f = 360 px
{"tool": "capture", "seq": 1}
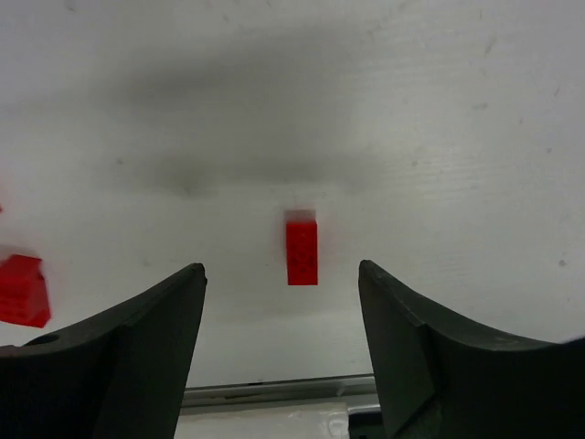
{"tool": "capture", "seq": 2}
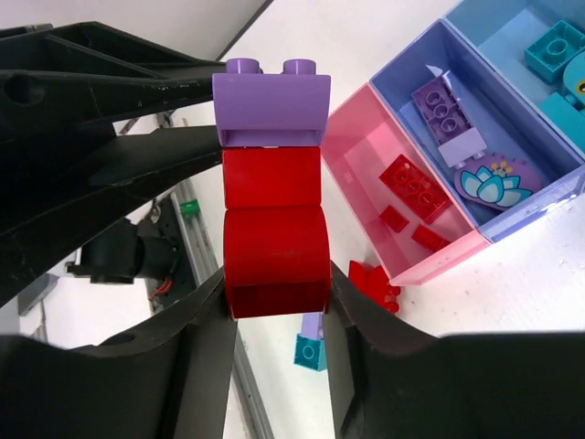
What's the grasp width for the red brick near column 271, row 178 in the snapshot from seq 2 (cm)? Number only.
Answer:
1.8
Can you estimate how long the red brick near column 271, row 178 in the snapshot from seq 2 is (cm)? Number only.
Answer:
3.1
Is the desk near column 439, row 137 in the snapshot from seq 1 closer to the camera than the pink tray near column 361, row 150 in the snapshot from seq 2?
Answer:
Yes
